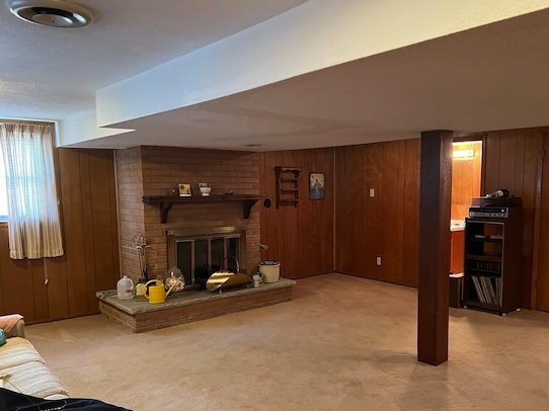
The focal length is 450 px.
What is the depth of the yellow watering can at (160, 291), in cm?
448.8
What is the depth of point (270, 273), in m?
5.477
